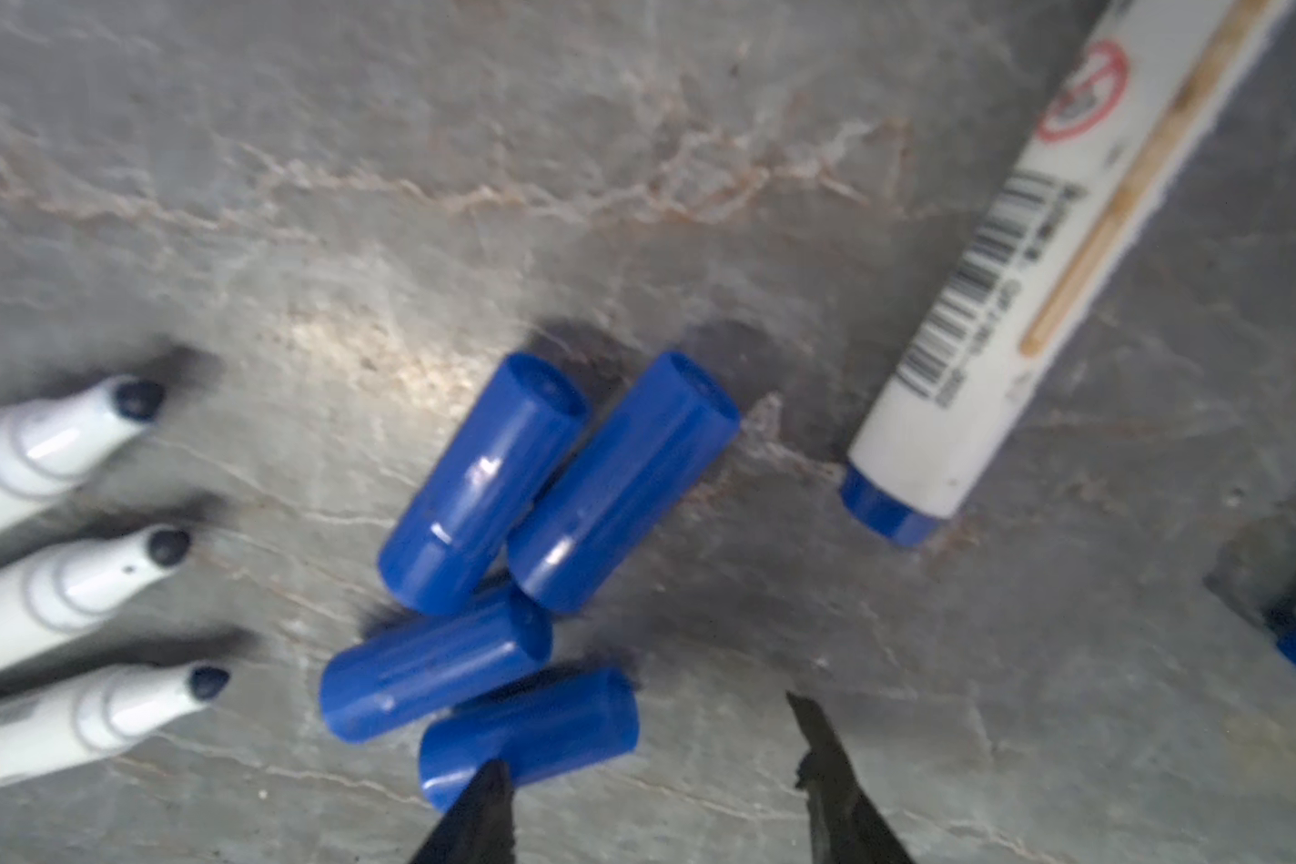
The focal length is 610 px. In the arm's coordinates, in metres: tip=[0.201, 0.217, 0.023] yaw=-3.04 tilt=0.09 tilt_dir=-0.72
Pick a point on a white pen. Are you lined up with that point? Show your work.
White pen: at (46, 597)
Where the gripper would land: (659, 722)
Gap right in the picture ~ -0.087 m
Gap up in the picture ~ 0.030 m
Picture right, in the arm's axes = (cos(yaw), sin(yaw)) = (cos(-3.04), sin(-3.04)) = (-0.995, -0.101)
Picture up, in the arm's axes = (-sin(yaw), cos(yaw)) = (0.101, -0.995)
Move = gap right * picture right + gap up * picture up = -0.087 * (-0.995, -0.101) + 0.030 * (0.101, -0.995) = (0.090, -0.021) m
Target = tip + move = (0.201, 0.217) + (0.090, -0.021) = (0.291, 0.196) m
Length of the move = sqrt(0.090**2 + (-0.021)**2) = 0.092 m
Lined up (within 0.02 m)? 0.092 >= 0.02, so no
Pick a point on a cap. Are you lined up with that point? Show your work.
Cap: at (526, 420)
Where the gripper would land: (659, 722)
Gap right in the picture ~ -0.015 m
Gap up in the picture ~ 0.057 m
Picture right, in the arm's axes = (cos(yaw), sin(yaw)) = (cos(-3.04), sin(-3.04)) = (-0.995, -0.101)
Picture up, in the arm's axes = (-sin(yaw), cos(yaw)) = (0.101, -0.995)
Move = gap right * picture right + gap up * picture up = -0.015 * (-0.995, -0.101) + 0.057 * (0.101, -0.995) = (0.021, -0.055) m
Target = tip + move = (0.201, 0.217) + (0.021, -0.055) = (0.222, 0.162) m
Length of the move = sqrt(0.021**2 + (-0.055)**2) = 0.059 m
Lined up (within 0.02 m)? 0.059 >= 0.02, so no
